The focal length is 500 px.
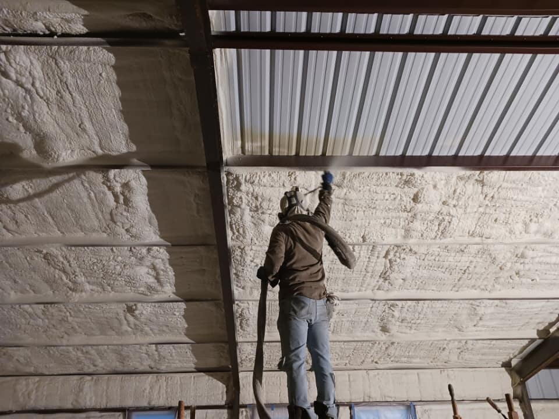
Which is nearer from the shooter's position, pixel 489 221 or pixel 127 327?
pixel 489 221

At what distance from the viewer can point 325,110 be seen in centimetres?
321

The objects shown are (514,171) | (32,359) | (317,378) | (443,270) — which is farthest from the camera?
(32,359)

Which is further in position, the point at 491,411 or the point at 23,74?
the point at 491,411

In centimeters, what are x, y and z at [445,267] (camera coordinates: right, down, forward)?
(145, 51, 438)

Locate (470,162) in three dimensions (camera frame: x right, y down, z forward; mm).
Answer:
(1346, -330, 3529)

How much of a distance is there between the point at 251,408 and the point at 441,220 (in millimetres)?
3204

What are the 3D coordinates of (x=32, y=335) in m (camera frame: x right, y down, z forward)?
(-2.50, 1.28, 5.08)

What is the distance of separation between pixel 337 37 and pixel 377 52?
0.87ft

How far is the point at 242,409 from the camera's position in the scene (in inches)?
223

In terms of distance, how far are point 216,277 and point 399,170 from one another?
6.16ft

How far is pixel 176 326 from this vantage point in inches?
201

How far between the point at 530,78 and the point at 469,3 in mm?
865

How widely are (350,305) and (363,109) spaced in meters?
2.25

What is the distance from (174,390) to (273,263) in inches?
150

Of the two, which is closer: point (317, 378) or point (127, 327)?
point (317, 378)

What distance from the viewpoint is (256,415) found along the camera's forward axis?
570cm

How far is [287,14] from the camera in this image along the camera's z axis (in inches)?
105

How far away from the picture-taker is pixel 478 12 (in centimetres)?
251

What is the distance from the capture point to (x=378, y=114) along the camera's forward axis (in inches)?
128

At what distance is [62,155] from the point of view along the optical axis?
3.29 meters

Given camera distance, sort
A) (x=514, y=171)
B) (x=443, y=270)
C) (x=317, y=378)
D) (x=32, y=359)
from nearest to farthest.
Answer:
(x=317, y=378), (x=514, y=171), (x=443, y=270), (x=32, y=359)

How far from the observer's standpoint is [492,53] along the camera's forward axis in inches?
113
